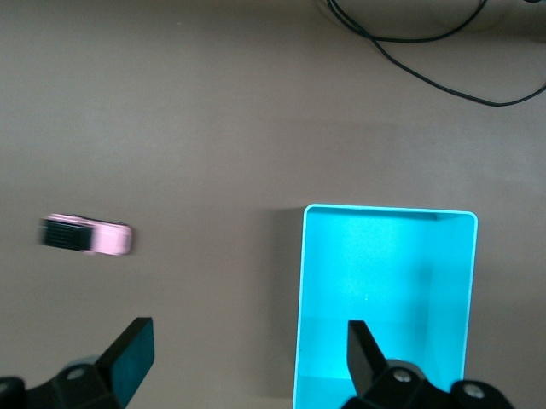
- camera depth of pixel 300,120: 20.5 inches
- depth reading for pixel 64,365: 22.2 inches
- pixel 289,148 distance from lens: 20.6 inches
